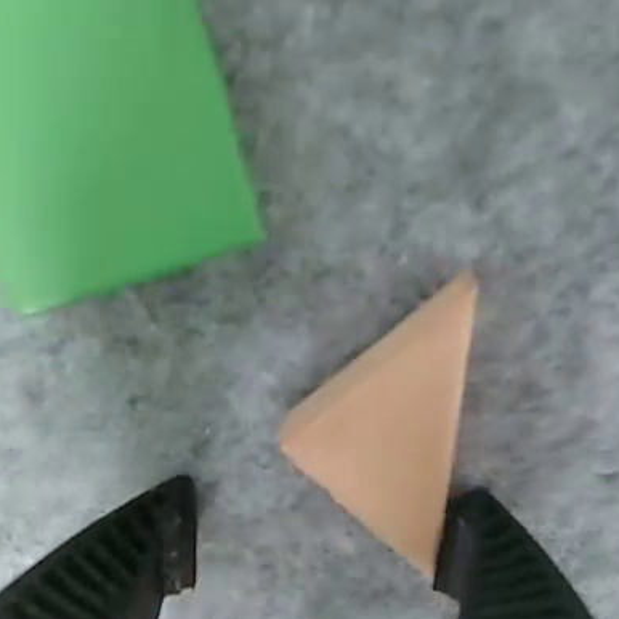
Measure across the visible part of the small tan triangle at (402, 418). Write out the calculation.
Physical size ~ 2.4 cm
Opposite edges: (301, 400), (459, 428)
Size in the image = sqrt((459 - 301)**2 + (428 - 400)**2) = 160 px
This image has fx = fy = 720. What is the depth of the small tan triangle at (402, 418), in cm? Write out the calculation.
Depth = focal length * physical size / size in the image = 720 * 2.4 / 160 = 10.8 cm
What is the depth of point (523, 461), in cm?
11.6
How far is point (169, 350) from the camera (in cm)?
10.9
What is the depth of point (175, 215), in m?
0.091
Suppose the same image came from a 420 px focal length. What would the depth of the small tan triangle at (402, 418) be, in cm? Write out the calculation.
Depth = focal length * physical size / size in the image = 420 * 2.4 / 160 = 6.3 cm
